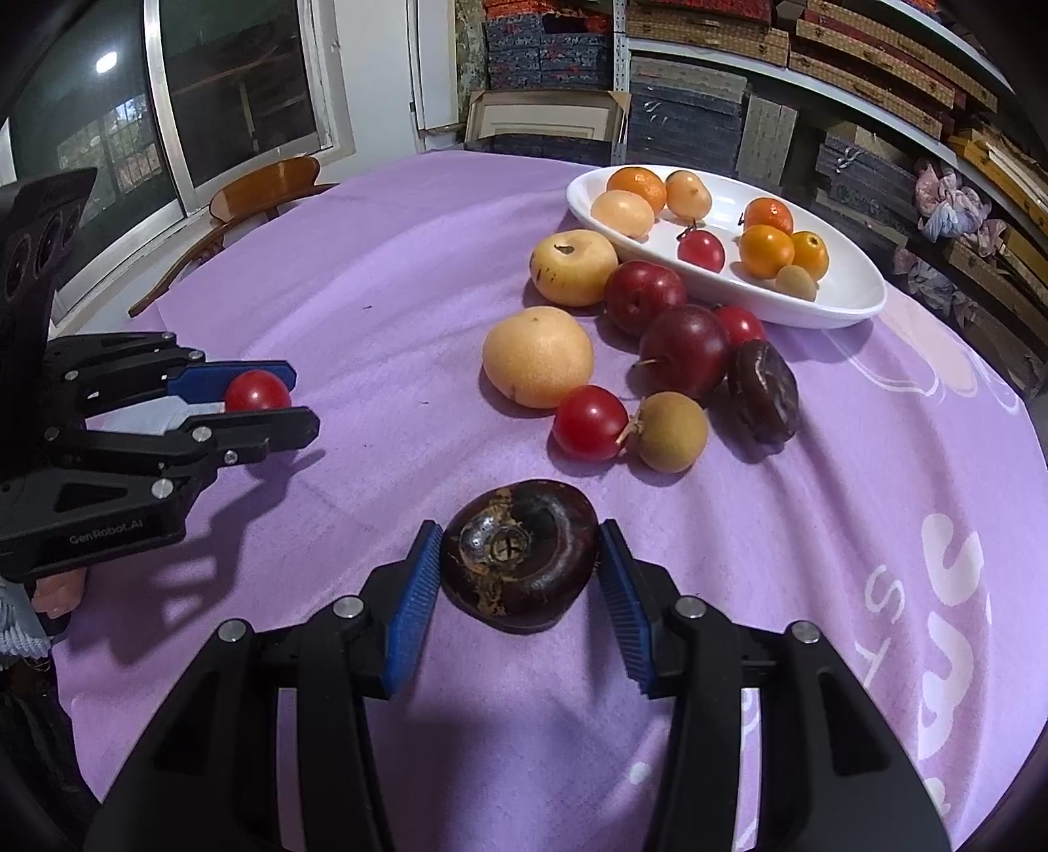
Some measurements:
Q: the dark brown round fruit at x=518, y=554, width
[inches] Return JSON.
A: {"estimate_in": 1.7}
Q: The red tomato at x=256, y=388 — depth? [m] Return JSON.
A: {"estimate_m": 0.131}
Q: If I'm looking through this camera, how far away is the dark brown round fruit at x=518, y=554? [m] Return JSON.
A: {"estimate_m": 0.106}
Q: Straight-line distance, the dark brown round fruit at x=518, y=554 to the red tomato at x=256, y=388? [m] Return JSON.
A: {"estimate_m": 0.115}
